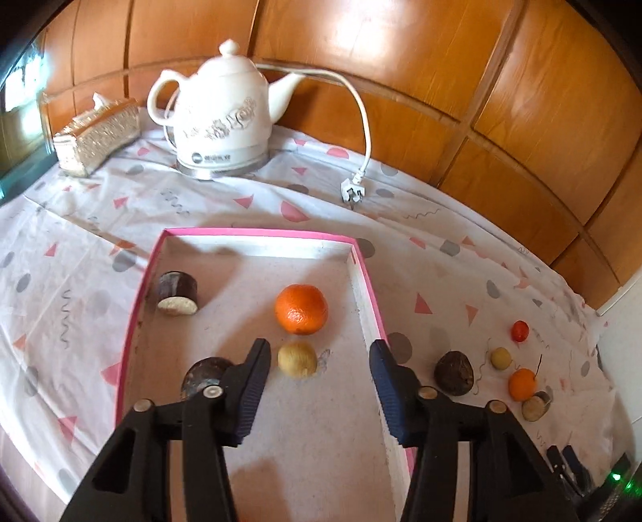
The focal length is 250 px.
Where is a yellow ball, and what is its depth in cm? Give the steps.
Position in the image: (297, 357)
Endpoints: (277, 359), (316, 359)
Size in pixels = 316 − 277 = 39 px
Physical size ≈ 2.7 cm
Distance = focal length × physical size / size in pixels = 250 × 2.7 / 39 = 17.3 cm
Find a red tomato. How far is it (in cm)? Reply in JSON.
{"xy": [520, 329], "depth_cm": 25.5}
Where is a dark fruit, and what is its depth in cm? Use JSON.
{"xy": [453, 370], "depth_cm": 18.5}
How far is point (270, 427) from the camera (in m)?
0.144
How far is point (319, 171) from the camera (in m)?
0.362
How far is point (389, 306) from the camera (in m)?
0.235
